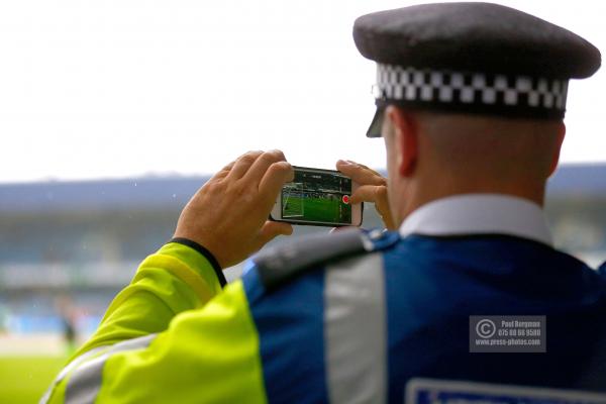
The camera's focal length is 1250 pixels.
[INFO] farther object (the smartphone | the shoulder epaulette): the smartphone
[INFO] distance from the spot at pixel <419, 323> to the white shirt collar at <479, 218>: 0.13 m
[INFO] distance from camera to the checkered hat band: 1.30 m
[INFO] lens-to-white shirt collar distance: 1.31 m
